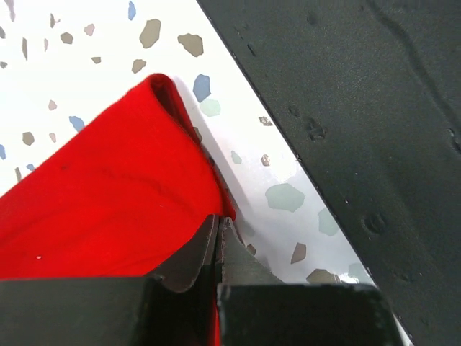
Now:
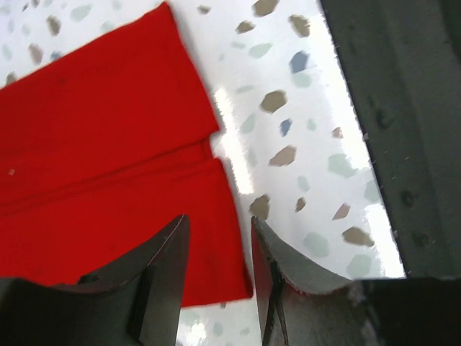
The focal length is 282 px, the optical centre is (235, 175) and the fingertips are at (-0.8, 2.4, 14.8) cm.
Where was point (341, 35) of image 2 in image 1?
[235, 41]
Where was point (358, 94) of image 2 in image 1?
[276, 106]
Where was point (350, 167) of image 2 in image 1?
[293, 197]
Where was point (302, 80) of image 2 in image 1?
[211, 107]
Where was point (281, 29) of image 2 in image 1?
[174, 54]
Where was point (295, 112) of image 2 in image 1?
[215, 146]
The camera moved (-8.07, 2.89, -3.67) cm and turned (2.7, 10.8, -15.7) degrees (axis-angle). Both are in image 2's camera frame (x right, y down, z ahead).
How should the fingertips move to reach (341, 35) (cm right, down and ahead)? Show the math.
Same point in image 1: (235, 41)
Lens distortion: small
Without the rotation = (235, 41) rotated by (-2.7, -10.8, 15.7) degrees = (217, 54)
Parallax in x = 217 - 341 = -124 px
Pixels from centre = 217 - 235 = -18 px
Depth = (focal length · move right - pixels from centre · move ahead) / parallax = (282 · (-8.07) - (-18) · (-3.67)) / (-124) = (-2275.74 - 66.06) / (-124) = -2341.8 / (-124) = 18.9 cm
Right of the camera ≈ 7.3 cm
Down from the camera ≈ -9.4 cm
From the fingertips = (right, down, depth) - fingertips = (7.3, -9.4, 18.9) - (-0.8, 2.4, 14.8) = (8.1, -11.8, 4.1) cm
Would closing now pinch that exact spot? no
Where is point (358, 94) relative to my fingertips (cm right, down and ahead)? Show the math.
Same point in image 1: (276, 106)
Lens distortion: small
Without the rotation = (276, 106) rotated by (-2.7, -10.8, 15.7) degrees = (238, 127)
Parallax in x = 238 - 358 = -120 px
Pixels from centre = 238 - 235 = 3 px
Depth = (focal length · move right - pixels from centre · move ahead) / parallax = (282 · (-8.07) - 3 · (-3.67)) / (-120) = (-2275.74 - (-11.01)) / (-120) = -2264.73 / (-120) = 18.9 cm
Right of the camera = (x - centre x) · depth / focal length = (358 - 235) · 18.9 / 282 = 8.2 cm
Down from the camera = (y - centre y) · depth / focal length = (94 - 175) · 18.9 / 282 = -5.4 cm
From the fingertips = (right, down, depth) - fingertips = (8.2, -5.4, 18.9) - (-0.8, 2.4, 14.8) = (9.0, -7.8, 4.1) cm
Would closing now pinch that exact spot? no
